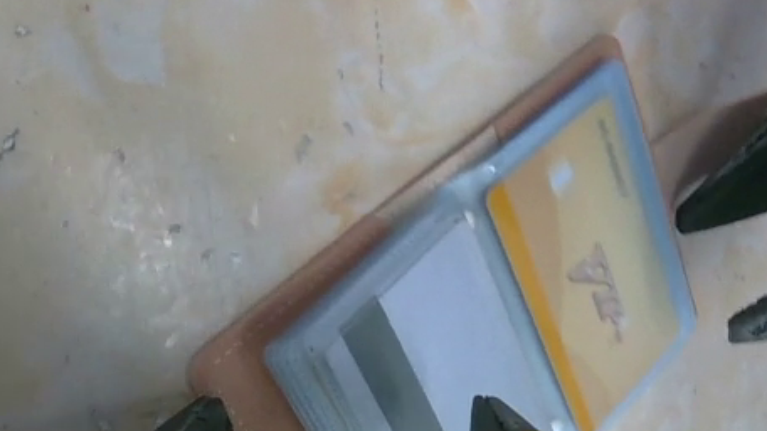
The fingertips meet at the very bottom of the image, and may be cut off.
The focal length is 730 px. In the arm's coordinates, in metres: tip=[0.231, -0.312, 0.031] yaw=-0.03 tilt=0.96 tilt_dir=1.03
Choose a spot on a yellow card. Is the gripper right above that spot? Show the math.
Yellow card: at (567, 211)
Going straight down, the gripper lands at: (332, 412)
Offset right in the image ≈ 0.078 m
Offset up in the image ≈ 0.046 m
Image right, in the arm's axes = (cos(yaw), sin(yaw)) = (cos(-0.03), sin(-0.03)) = (1.000, -0.030)
Image up, in the arm's axes = (-sin(yaw), cos(yaw)) = (0.030, 1.000)
Move = offset right × image right + offset up × image up = 0.078 × (1.000, -0.030) + 0.046 × (0.030, 1.000) = (0.079, 0.044) m
New position = tip + move = (0.231, -0.312) + (0.079, 0.044) = (0.310, -0.268) m
Distance to move = √(0.079² + 0.044²) = 0.090 m
Lined up (within 0.02 m)? 0.090 ≥ 0.02, so no
